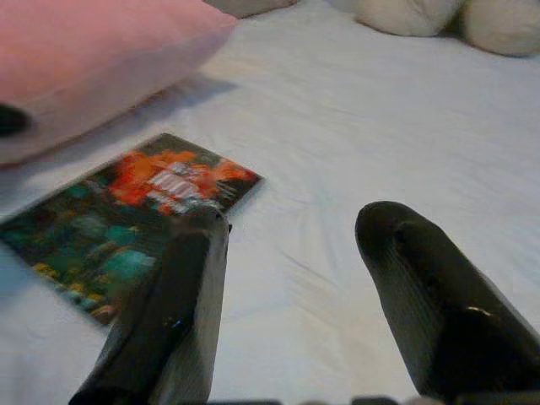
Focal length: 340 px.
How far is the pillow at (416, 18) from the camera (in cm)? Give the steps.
True size ≈ 24.3 cm
Edges: (356, 18), (451, 18)
Apparent size = 451 - 356 = 95 px
Distance from the camera = focal length * true size / apparent size = 340 * 24.3 / 95 = 87.0 cm
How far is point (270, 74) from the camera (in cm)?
56.7
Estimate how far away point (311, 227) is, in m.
0.31
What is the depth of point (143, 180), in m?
0.33
